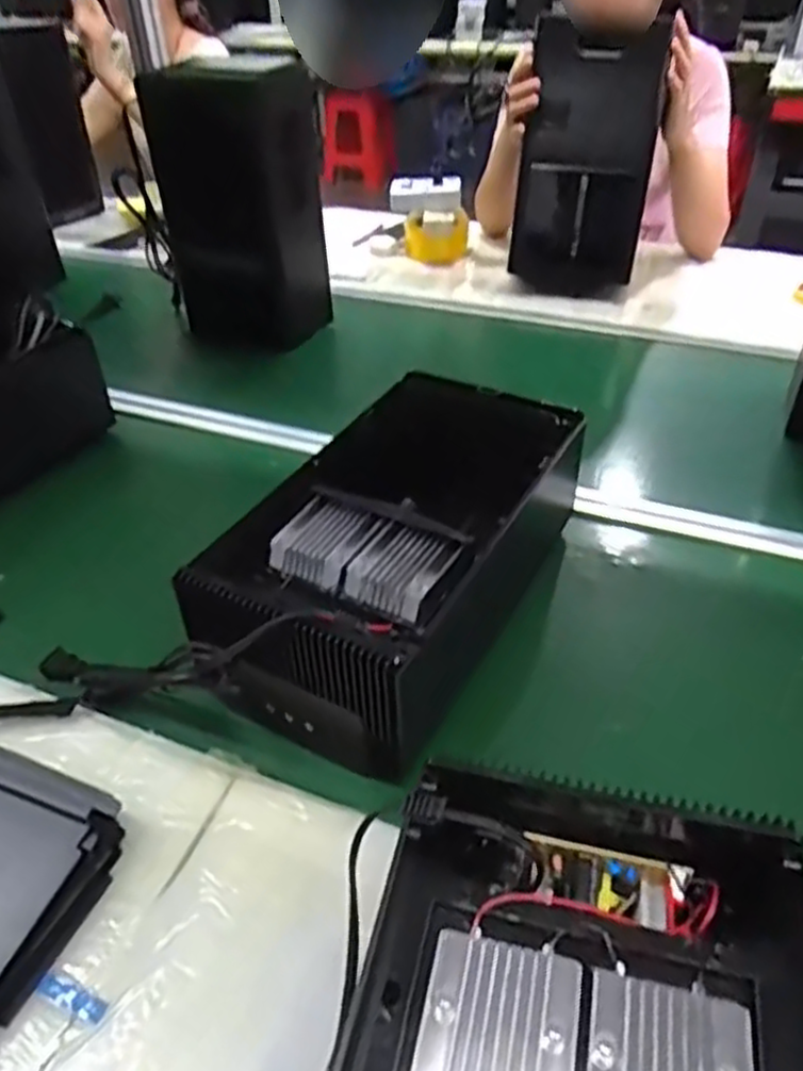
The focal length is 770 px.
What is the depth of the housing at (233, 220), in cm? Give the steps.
Opposite edges: (221, 58), (247, 347)
Physical size ~ 41.2 cm
Apparent size = sqrt((247 - 221)**2 + (347 - 58)**2) = 290 px
Distance = focal length * physical size / apparent size = 770 * 41.2 / 290 = 109.4 cm
